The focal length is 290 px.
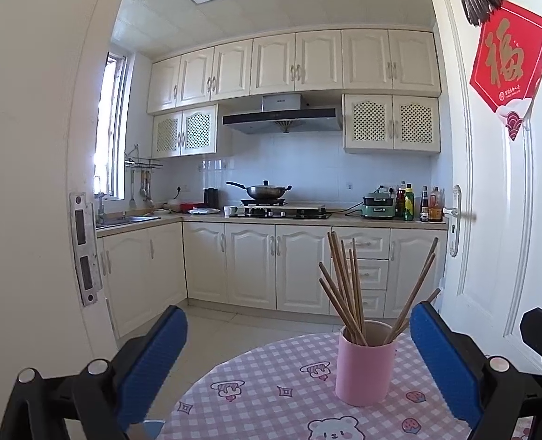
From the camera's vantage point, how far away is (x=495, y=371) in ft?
0.18

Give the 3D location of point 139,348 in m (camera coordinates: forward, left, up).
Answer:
(0.082, 0.045, -0.042)

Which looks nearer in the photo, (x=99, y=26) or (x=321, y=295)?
(x=99, y=26)

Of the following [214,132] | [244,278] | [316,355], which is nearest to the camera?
[316,355]

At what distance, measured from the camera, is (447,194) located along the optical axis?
174.8 cm

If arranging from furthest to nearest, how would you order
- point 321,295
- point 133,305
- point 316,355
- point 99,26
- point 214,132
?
1. point 214,132
2. point 321,295
3. point 133,305
4. point 316,355
5. point 99,26

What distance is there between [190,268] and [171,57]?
2.02 meters

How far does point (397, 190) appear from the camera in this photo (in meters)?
2.27

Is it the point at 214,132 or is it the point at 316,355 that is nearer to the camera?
the point at 316,355

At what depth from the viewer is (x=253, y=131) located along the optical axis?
8.260 ft

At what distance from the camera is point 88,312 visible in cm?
31.1

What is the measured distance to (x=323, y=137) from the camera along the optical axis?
2.44m

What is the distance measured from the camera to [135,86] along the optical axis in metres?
2.35

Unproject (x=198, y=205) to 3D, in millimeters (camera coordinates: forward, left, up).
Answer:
(2700, 690, 139)

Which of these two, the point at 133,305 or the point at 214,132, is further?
the point at 214,132

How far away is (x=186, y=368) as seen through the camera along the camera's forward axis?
1.45 meters

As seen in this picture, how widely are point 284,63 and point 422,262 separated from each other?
1.85m

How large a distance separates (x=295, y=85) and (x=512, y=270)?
2003 mm

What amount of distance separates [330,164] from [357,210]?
0.46 metres

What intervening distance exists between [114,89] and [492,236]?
2.94 meters

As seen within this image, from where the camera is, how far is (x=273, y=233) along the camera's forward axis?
2096 mm

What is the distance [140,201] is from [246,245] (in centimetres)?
120.3

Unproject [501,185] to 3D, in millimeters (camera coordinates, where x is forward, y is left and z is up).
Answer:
(580, -599, 95)
